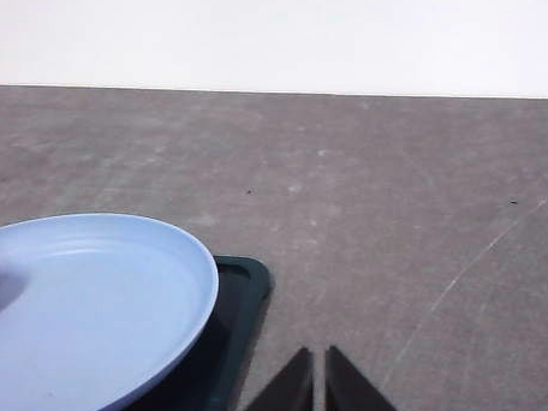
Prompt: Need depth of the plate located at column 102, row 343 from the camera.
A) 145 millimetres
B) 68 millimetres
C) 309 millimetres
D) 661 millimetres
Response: C

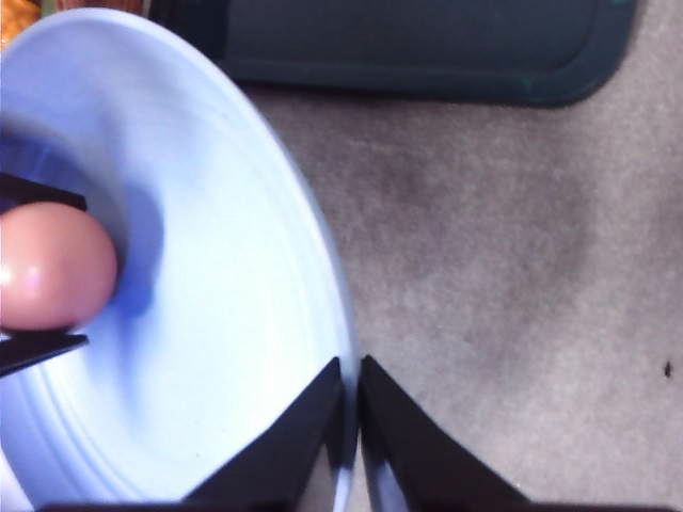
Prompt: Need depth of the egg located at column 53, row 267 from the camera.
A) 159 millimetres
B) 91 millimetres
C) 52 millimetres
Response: A

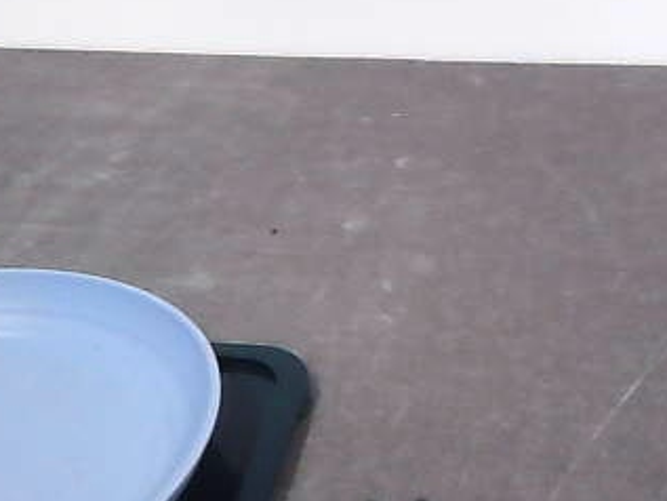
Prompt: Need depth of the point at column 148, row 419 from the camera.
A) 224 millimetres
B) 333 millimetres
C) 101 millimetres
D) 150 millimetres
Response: B

